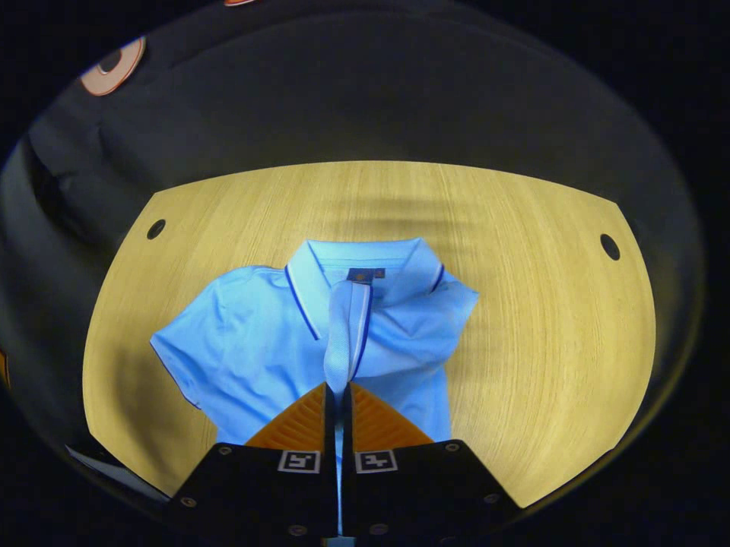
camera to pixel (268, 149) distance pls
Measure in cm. I'd estimate 33.8 cm.
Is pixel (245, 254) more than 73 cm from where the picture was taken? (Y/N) N
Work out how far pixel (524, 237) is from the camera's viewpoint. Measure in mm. The camera is 278 mm from pixel (524, 237).
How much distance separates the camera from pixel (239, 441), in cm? It's 16.9 cm away.
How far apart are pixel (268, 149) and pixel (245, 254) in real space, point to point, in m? Straight line: 0.217 m.
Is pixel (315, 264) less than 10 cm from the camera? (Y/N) N
